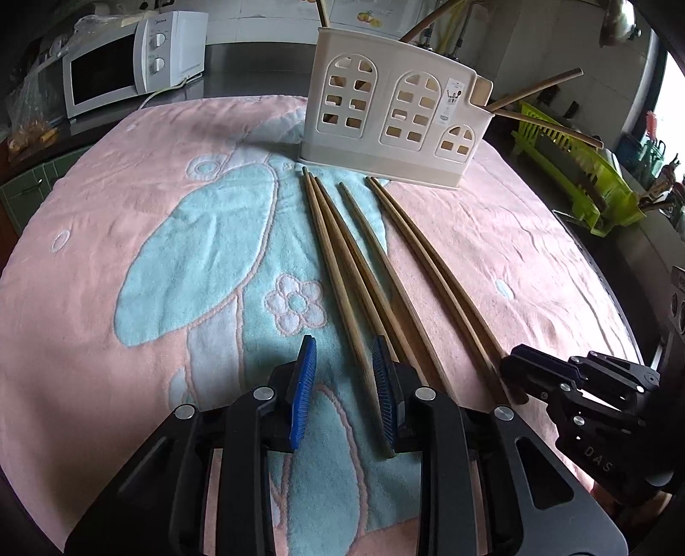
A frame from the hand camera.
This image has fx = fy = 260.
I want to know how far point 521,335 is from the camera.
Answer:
Roughly 16.9 cm.
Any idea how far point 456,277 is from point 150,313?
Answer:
Roughly 21.3 cm.
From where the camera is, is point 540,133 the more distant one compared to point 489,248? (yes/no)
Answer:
Yes.
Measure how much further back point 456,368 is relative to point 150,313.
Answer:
Roughly 2.2 cm.
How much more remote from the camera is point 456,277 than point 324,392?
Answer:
Roughly 6.8 cm.
